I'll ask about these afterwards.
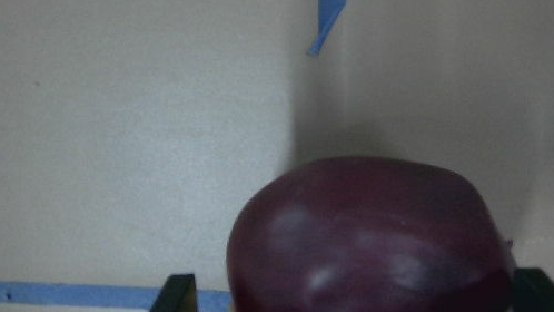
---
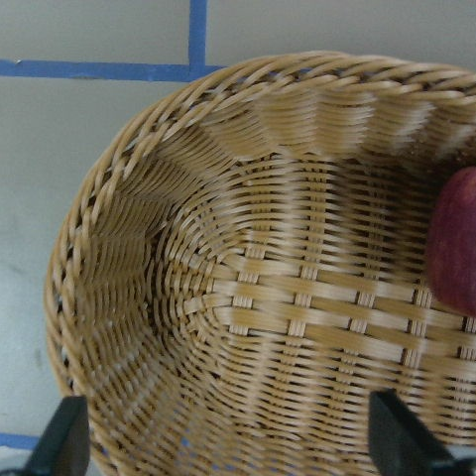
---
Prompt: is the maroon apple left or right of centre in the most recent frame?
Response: right

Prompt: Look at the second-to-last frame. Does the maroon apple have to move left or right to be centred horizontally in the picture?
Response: left

